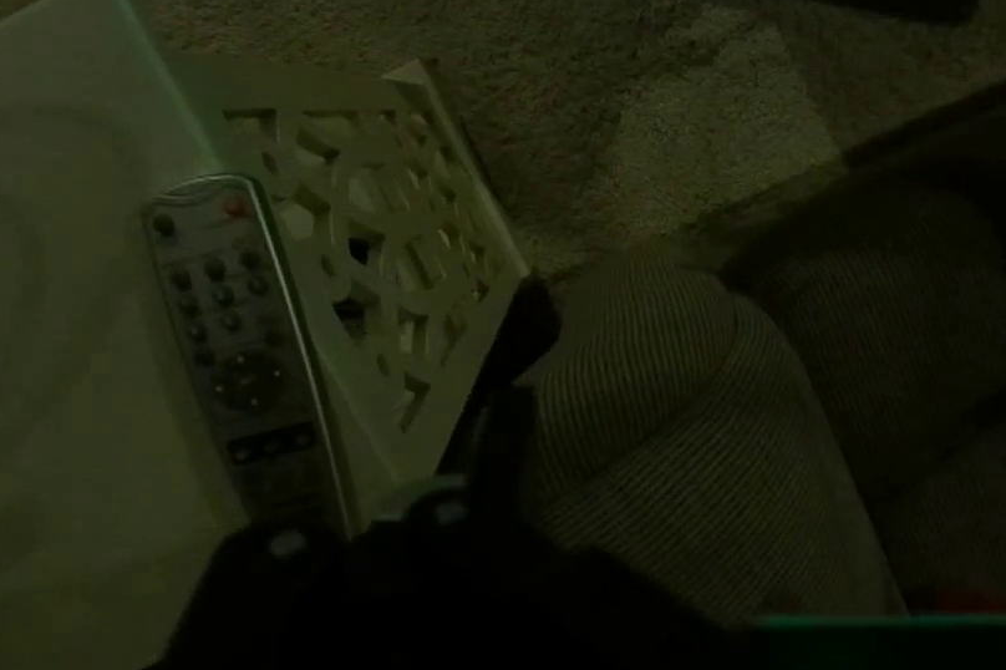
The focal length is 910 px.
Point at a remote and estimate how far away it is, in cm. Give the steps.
Position in the image: (225, 283)
Opposite edges: (190, 379), (307, 344)
Span in the image = √((307 − 190)² + (379 − 344)²) = 122 px
Real span ≈ 4.7 cm
Distance = focal length × real span ÷ span in the image = 910 × 4.7 ÷ 122 = 35.1 cm
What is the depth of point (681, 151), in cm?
107.4
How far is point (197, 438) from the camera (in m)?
0.372
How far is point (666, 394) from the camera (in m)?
0.559
